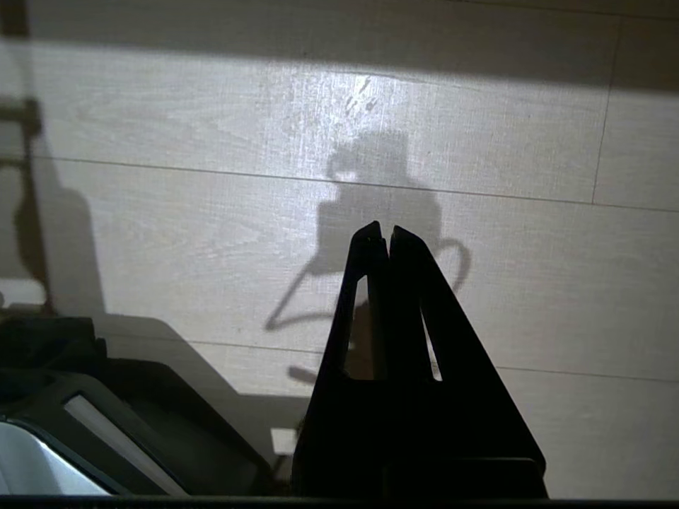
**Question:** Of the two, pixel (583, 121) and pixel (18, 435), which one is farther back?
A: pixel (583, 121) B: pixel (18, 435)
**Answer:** A

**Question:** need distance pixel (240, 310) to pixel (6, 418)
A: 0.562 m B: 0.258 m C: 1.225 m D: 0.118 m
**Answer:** B

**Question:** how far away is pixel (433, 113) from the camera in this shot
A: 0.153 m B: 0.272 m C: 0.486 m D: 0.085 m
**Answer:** C

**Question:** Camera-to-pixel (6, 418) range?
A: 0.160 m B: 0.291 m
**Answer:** B

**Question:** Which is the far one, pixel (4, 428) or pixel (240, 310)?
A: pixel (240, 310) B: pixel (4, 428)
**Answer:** A

